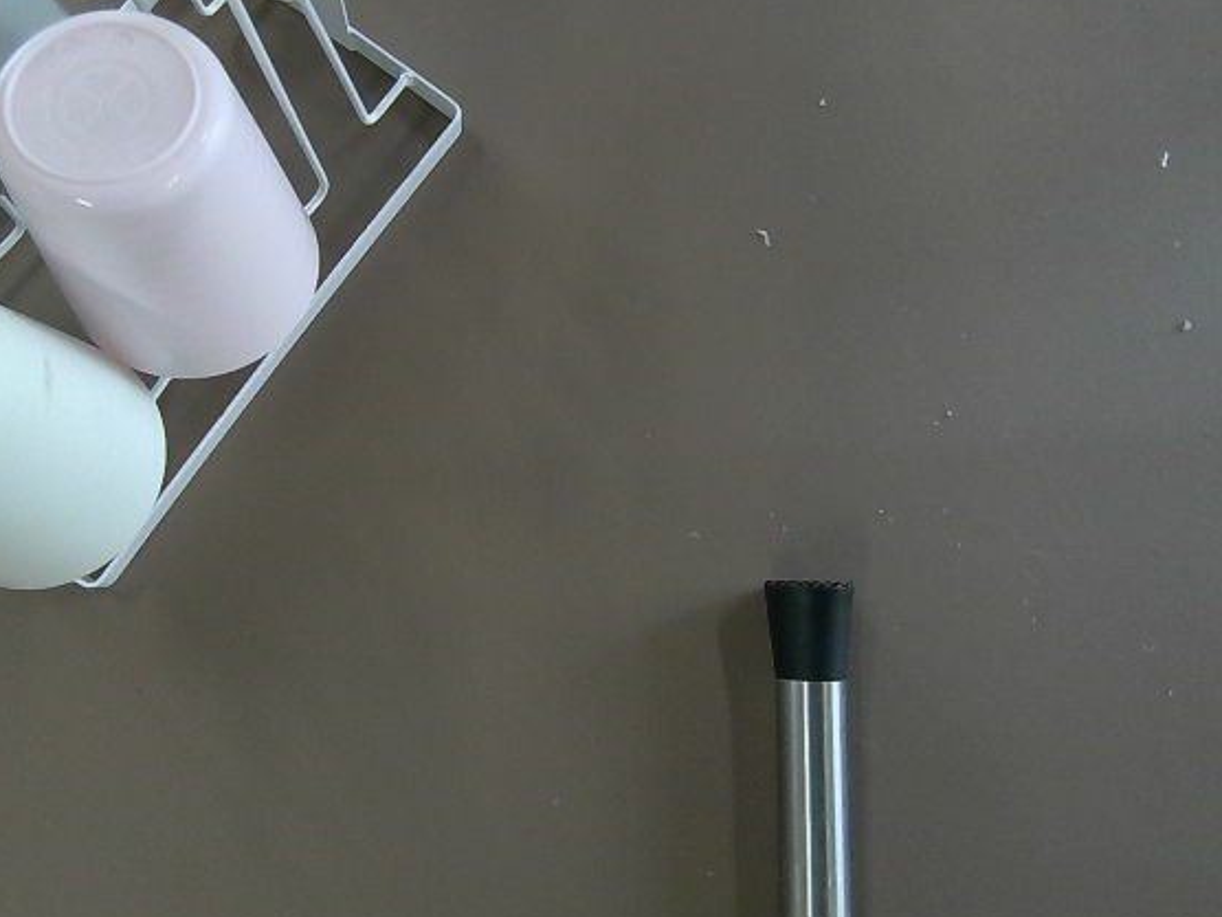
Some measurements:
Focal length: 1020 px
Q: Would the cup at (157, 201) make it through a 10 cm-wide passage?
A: yes
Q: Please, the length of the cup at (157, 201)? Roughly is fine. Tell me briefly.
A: At full length, the cup at (157, 201) measures close to 10 cm.
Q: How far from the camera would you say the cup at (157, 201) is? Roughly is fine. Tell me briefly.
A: The cup at (157, 201) lies at roughly 23 cm from the camera.
